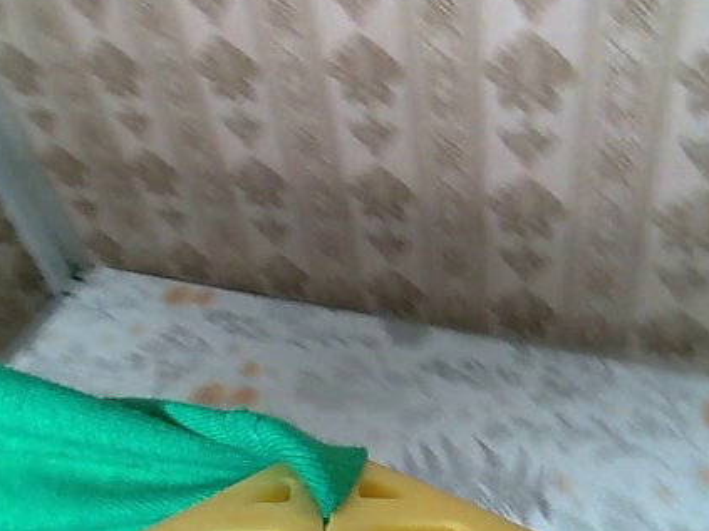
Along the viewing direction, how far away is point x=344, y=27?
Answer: 551 mm
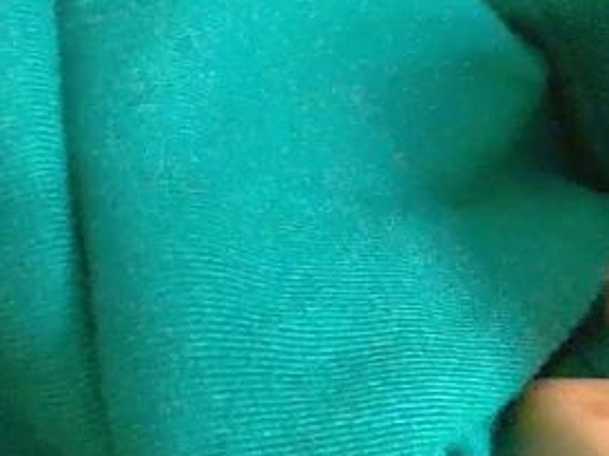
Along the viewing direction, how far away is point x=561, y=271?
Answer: 132 mm
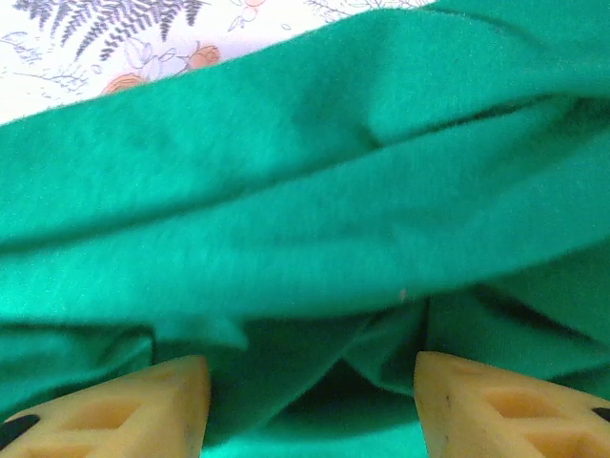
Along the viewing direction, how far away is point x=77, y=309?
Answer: 73 mm
